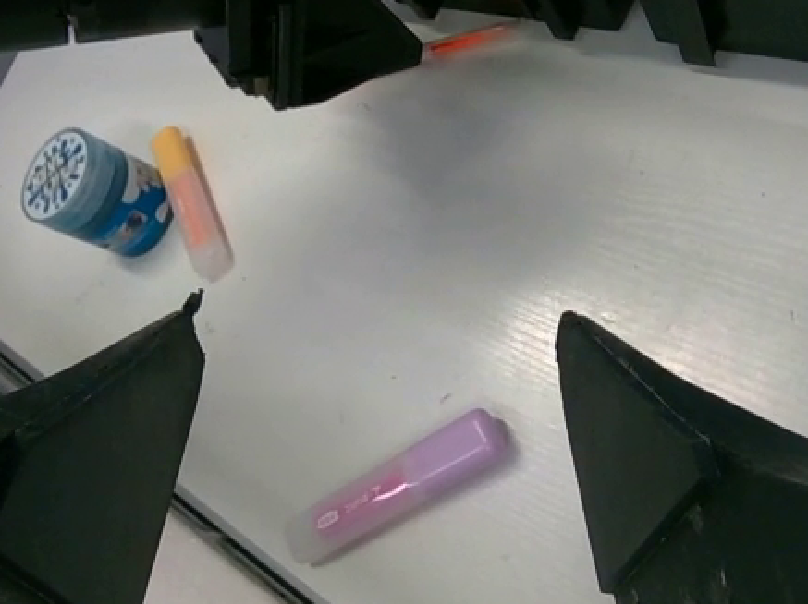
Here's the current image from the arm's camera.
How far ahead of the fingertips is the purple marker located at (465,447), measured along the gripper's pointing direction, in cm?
4.8 centimeters
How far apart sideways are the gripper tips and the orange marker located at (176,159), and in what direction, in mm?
144 millimeters left
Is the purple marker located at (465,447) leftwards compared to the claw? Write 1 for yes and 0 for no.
0
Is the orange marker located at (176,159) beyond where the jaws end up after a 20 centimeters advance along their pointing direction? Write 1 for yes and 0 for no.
1
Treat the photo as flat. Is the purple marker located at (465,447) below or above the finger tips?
below
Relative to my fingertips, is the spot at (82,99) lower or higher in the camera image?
higher
